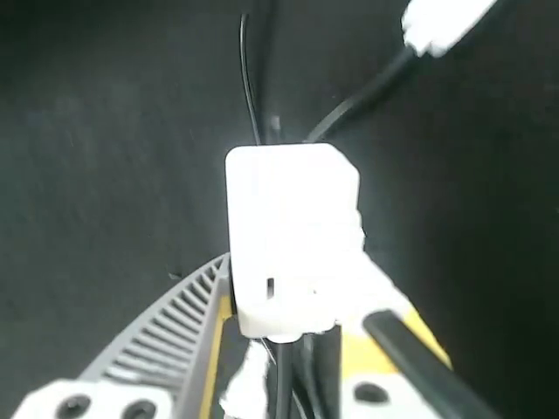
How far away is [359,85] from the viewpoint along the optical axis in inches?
8.30

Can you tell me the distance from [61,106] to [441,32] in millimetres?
206

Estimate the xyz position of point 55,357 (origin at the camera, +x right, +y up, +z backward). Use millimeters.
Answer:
(-127, -90, -236)

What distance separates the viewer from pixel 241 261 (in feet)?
0.38

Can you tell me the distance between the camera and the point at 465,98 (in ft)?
0.67

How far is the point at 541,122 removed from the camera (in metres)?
0.20

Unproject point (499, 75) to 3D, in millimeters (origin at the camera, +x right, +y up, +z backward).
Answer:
(117, 66, -203)

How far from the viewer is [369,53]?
210 millimetres

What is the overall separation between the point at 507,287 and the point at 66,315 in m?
0.24

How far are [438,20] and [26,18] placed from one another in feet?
0.74

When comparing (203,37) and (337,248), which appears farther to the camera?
(203,37)

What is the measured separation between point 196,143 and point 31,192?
4.06 inches

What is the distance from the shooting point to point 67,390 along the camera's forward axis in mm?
72

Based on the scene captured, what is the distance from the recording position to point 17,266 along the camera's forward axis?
0.775ft

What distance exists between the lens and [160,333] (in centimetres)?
9.2

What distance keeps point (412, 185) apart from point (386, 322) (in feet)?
0.43

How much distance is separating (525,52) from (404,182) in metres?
0.09

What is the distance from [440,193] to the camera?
208 millimetres

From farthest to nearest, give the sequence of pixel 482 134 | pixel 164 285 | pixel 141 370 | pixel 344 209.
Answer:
1. pixel 164 285
2. pixel 482 134
3. pixel 344 209
4. pixel 141 370

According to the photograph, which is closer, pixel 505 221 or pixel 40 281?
pixel 505 221

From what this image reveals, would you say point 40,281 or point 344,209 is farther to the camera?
point 40,281

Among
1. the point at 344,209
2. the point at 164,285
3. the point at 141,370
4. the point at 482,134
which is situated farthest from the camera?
the point at 164,285

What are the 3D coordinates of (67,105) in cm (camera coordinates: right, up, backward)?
(-11.6, 5.7, -22.9)
